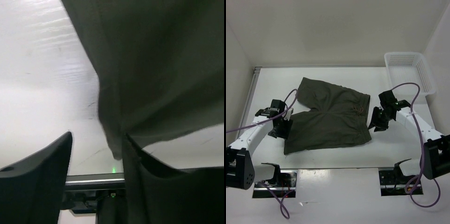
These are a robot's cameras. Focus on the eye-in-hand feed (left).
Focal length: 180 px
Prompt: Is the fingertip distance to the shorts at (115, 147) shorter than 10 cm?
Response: yep

